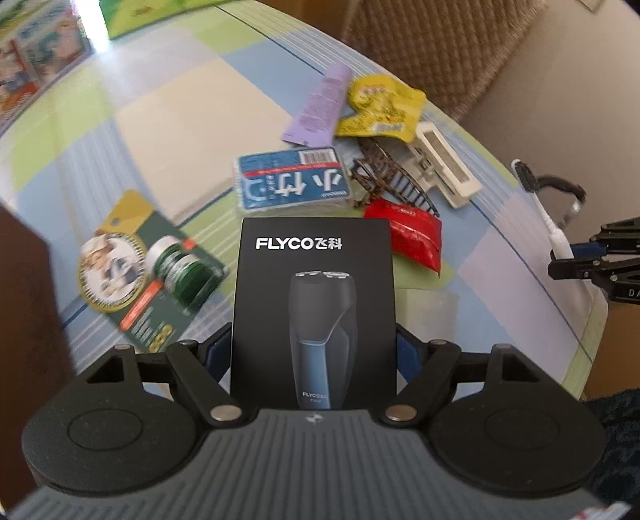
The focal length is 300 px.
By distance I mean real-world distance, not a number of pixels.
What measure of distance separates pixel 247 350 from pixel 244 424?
6.5cm

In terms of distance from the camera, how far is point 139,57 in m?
0.284

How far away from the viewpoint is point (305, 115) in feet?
0.823

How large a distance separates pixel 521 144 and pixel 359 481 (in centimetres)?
87.1

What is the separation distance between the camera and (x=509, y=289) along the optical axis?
9.04 inches

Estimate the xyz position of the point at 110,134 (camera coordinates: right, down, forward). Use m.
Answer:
(-0.207, -0.122, 0.233)

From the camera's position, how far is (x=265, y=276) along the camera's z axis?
13.0 cm

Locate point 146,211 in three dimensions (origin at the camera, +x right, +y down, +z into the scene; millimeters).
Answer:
(-133, -34, 207)

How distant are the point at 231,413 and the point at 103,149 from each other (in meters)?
0.287

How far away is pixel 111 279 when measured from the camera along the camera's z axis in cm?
18.7

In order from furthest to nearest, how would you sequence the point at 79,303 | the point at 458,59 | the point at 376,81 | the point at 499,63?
1. the point at 458,59
2. the point at 499,63
3. the point at 376,81
4. the point at 79,303

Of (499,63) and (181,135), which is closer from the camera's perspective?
(181,135)

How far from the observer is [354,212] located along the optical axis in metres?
0.234

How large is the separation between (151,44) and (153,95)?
14.2cm

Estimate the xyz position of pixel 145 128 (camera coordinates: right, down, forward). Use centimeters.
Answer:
(-16.6, -12.5, 24.0)

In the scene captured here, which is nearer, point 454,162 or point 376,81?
point 454,162

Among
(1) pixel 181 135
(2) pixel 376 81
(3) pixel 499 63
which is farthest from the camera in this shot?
(3) pixel 499 63

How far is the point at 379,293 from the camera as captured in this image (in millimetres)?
125

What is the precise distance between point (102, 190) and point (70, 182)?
0.048m

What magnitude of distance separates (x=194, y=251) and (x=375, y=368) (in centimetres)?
15.2

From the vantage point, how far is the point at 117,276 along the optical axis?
0.189 meters

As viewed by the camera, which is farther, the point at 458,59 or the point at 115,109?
the point at 458,59

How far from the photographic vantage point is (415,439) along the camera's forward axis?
0.049 m
